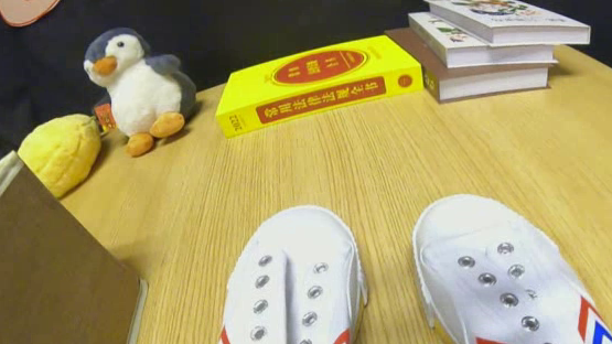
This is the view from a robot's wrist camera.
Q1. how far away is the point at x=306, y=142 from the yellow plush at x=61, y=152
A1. Close to 37.9 cm.

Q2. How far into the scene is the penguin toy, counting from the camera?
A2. The camera is 48.3 cm from the penguin toy.

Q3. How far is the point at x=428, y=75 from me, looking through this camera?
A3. 41.8 cm from the camera.

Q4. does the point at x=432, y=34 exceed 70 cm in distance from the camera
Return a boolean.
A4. false

